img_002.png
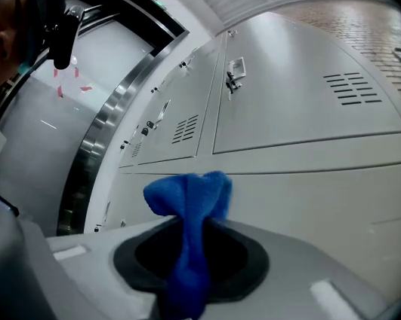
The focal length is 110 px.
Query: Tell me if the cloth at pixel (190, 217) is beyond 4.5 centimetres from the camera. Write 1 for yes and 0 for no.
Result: 1
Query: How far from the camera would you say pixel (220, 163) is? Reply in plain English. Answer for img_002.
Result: I'd say 15.7 centimetres.
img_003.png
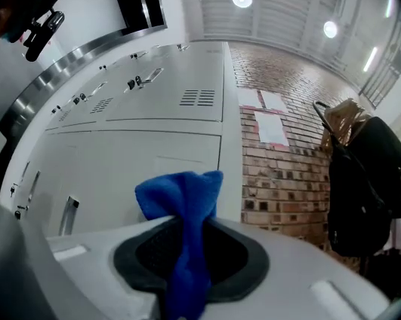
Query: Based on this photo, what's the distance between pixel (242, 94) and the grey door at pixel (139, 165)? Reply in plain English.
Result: 111.0 centimetres
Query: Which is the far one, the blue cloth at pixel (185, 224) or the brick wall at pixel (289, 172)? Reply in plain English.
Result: the brick wall
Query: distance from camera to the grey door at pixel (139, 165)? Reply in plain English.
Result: I'd say 15.4 centimetres.
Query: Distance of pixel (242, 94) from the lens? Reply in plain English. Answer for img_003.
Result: Somewhere near 94.2 centimetres.
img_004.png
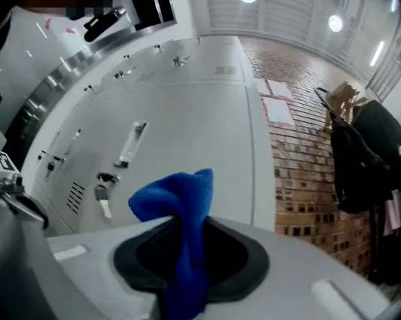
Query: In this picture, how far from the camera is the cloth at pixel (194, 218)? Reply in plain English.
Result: The camera is 9.9 centimetres from the cloth at pixel (194, 218).
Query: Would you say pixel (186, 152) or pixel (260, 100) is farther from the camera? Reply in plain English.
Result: I'd go with pixel (260, 100).
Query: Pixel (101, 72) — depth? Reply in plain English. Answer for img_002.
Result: Around 61.9 centimetres.
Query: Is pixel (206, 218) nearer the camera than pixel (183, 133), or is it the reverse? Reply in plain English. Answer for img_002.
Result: That's pixel (206, 218).
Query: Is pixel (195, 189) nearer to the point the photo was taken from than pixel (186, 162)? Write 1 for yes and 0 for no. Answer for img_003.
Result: 1
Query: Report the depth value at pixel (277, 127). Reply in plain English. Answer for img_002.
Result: Close to 12.4 centimetres.
